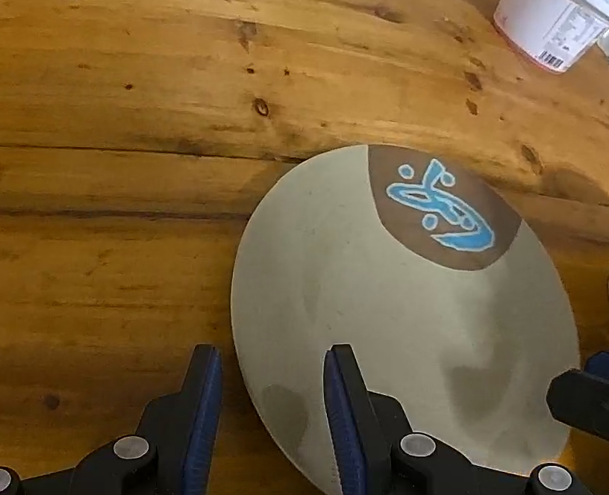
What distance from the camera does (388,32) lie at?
0.28 meters

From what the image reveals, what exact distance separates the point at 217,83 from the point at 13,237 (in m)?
0.12

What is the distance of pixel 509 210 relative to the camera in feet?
0.65

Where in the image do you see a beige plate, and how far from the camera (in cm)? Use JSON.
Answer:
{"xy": [392, 325], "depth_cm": 16.1}

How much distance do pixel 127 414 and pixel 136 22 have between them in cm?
19.8

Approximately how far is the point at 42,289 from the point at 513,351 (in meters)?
0.18

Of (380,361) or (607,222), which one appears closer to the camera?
(380,361)

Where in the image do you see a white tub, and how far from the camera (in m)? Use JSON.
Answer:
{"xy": [548, 19], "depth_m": 0.313}

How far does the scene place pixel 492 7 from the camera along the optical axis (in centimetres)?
39.4

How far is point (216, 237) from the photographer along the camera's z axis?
0.549ft

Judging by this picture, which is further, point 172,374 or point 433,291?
point 433,291

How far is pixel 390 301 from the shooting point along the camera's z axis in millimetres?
166

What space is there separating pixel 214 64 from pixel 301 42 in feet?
0.20

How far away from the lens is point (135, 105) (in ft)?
0.61

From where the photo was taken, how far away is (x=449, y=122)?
25.2 cm

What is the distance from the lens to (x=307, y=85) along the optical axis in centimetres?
22.7

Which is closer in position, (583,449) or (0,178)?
(0,178)

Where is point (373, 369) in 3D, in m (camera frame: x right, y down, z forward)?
(0.024, 0.041, 0.151)

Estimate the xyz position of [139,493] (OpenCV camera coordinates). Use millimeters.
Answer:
(-28, 43, 67)

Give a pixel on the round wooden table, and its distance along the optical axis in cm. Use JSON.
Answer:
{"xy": [48, 190], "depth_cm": 15.4}
